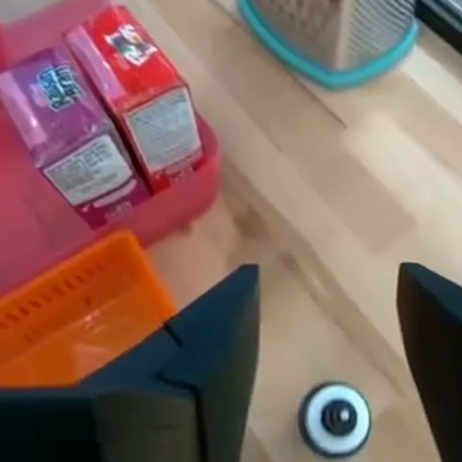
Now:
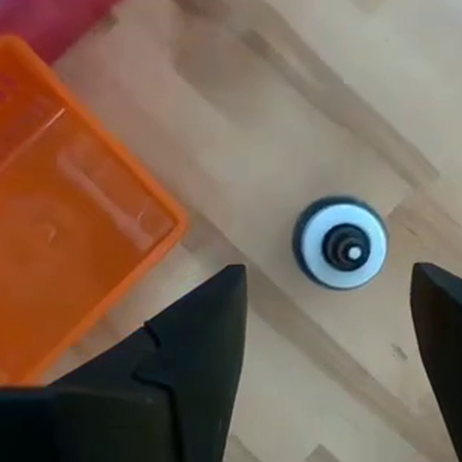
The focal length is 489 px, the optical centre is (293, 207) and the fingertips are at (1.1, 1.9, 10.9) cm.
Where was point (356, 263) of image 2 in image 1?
[347, 426]
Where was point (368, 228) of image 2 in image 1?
[356, 404]
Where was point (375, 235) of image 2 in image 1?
[362, 407]
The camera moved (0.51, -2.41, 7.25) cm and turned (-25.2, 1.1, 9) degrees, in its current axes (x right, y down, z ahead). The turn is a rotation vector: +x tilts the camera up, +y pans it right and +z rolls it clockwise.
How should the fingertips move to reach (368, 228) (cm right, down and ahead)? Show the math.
Same point in image 1: (356, 404)
Lens distortion: small
Without the rotation = (356, 404) rotated by (25.2, -1.1, -9) degrees = (354, 169)
Shift in y = 169 − 228 = -59 px
Pixels from centre = 169 − 207 = -38 px
Depth = (focal length × move down − pixels from centre × move ahead) / shift = (489 × (-2.41) − (-38) × 7.25) / (-59) = (-1178.49 − (-275.5)) / (-59) = -902.99 / (-59) = 15.3 cm
Right of the camera = (x − centre x) × depth / focal length = (368 − 293) × 15.3 / 489 = 2.3 cm
Down from the camera = (y − centre y) × depth / focal length = (228 − 207) × 15.3 / 489 = 0.7 cm
From the fingertips = (right, down, depth) − fingertips = (2.3, 0.7, 15.3) − (1.1, 1.9, 10.9) = (1.2, -1.2, 4.4) cm
If I closed now, would that point be between the fingertips? no
